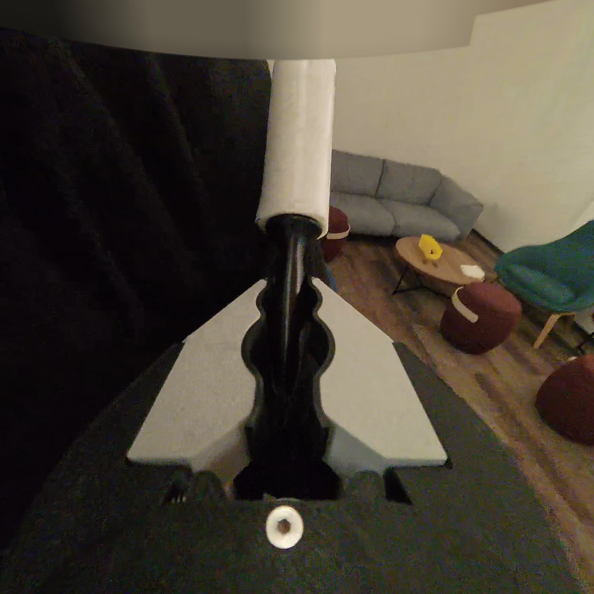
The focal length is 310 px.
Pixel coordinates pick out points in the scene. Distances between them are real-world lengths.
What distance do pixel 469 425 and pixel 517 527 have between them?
0.02 metres

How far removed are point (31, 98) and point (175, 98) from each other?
2.10 inches

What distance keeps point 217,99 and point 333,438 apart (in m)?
0.16

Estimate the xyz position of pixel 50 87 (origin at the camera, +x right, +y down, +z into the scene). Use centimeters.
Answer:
(-9.1, -7.7, 11.7)

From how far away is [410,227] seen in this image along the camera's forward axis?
3.41 m

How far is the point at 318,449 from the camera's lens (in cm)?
7.6

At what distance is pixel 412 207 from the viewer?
12.680 feet

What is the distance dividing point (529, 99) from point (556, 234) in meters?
1.67

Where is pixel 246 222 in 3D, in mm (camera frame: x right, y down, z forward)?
(-22, -31, 135)

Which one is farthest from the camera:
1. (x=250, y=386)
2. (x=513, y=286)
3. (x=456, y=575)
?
(x=513, y=286)

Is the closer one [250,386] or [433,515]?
[433,515]

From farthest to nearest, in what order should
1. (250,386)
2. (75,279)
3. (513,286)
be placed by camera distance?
1. (513,286)
2. (75,279)
3. (250,386)

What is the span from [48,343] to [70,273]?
0.03 meters

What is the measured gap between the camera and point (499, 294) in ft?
7.56

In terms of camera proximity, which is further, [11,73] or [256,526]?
[11,73]

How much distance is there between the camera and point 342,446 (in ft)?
0.22

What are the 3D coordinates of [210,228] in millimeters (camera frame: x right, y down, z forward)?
(-36, -28, 130)

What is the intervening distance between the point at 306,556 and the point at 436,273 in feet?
9.33

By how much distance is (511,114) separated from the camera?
12.881ft

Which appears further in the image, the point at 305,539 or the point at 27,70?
the point at 27,70

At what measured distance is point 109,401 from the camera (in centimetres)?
14.5

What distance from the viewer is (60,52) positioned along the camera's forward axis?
0.381ft

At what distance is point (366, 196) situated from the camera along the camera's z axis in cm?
384.3
